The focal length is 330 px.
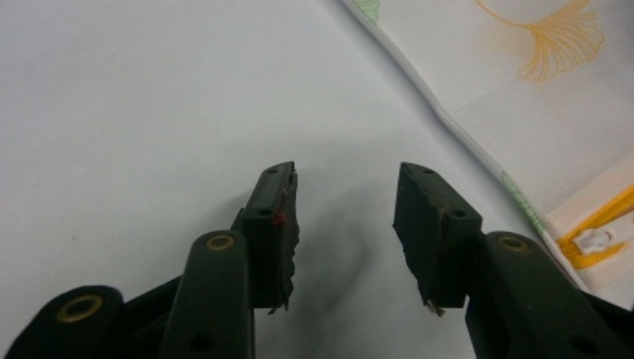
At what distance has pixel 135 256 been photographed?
4.76 inches

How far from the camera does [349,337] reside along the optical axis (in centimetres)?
11.4

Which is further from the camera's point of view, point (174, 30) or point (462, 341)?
point (174, 30)

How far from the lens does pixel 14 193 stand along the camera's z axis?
127 mm

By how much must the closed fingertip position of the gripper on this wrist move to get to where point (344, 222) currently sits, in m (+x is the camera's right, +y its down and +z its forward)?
(0.001, 0.009, 0.016)

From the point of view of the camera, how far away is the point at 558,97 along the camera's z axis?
158mm

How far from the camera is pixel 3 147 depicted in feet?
0.44

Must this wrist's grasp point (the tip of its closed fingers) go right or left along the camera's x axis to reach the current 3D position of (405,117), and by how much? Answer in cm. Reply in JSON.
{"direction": "right", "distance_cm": 3.2}

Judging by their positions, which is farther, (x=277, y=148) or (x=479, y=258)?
(x=277, y=148)

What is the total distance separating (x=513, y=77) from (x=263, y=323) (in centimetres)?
16.4

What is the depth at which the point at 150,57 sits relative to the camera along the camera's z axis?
6.18 inches

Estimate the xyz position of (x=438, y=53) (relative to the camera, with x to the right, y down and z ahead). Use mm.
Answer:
(62, -65, 165)

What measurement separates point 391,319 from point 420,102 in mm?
98

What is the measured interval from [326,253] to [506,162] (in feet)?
0.29

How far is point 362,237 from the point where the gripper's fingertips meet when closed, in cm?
2.2

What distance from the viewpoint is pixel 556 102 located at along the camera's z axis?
157mm

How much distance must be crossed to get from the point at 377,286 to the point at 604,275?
8.8cm

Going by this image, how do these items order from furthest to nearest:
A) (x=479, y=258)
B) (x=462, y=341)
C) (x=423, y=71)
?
(x=423, y=71)
(x=462, y=341)
(x=479, y=258)

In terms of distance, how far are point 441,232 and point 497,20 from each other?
0.16 metres

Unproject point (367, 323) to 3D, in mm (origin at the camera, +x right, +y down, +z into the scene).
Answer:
(18, 52, 116)

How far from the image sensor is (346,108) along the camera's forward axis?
150 millimetres

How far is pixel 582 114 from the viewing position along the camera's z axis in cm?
15.5

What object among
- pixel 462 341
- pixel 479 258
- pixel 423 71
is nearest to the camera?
pixel 479 258

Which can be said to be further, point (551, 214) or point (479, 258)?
point (551, 214)

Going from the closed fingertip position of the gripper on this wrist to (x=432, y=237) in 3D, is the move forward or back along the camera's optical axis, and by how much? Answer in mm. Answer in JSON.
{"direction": "back", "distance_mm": 36}

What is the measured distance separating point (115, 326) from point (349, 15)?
0.570ft

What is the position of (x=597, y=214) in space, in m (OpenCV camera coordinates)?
(0.117, 0.015, 0.134)
